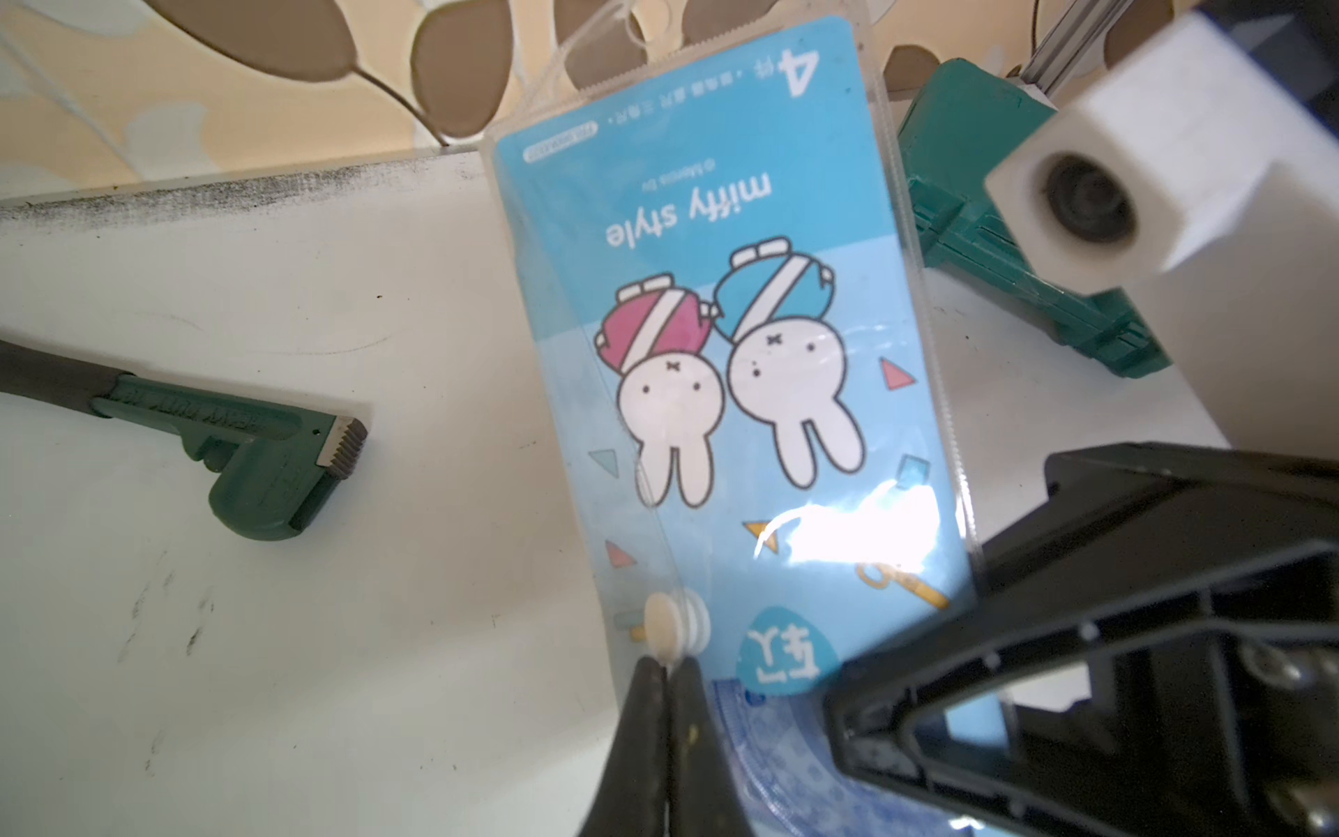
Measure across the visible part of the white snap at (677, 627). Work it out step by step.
Real span ≈ 1.4 cm
Edges: (644, 632), (710, 624)
Apparent span = sqrt((710 - 644)^2 + (632 - 624)^2) = 66 px
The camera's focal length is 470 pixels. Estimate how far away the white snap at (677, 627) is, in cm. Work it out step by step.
Distance from the camera = focal length * real span / apparent span = 470 * 1.4 / 66 = 10.0 cm
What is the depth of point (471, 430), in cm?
26.3
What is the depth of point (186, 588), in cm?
21.3
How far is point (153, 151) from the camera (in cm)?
30.9
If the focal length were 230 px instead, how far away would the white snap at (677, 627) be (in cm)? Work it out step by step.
Distance from the camera = focal length * real span / apparent span = 230 * 1.4 / 66 = 4.9 cm
